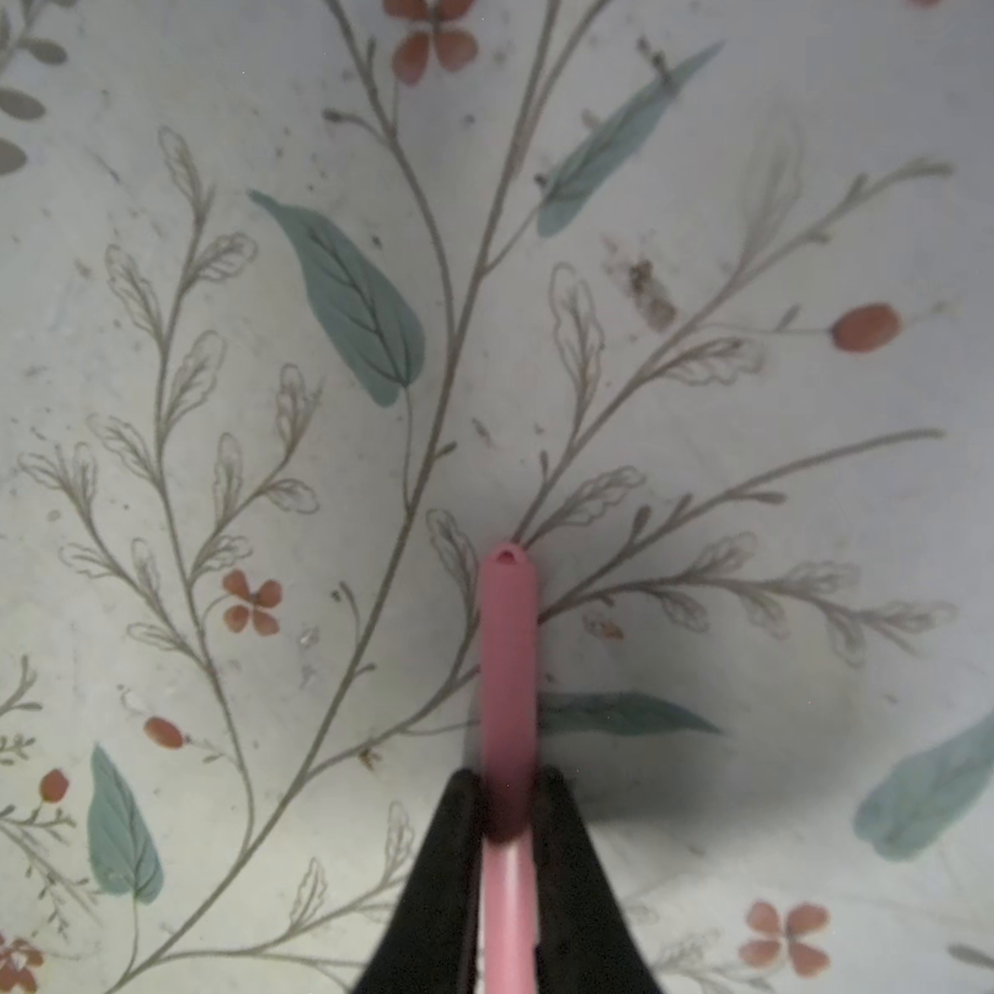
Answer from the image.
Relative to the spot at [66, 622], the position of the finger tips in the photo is lower.
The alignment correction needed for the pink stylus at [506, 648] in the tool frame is 0.001 metres to the left and 0.027 metres up.
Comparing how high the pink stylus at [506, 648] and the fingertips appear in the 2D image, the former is higher.
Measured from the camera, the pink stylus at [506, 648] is 0.088 metres away.
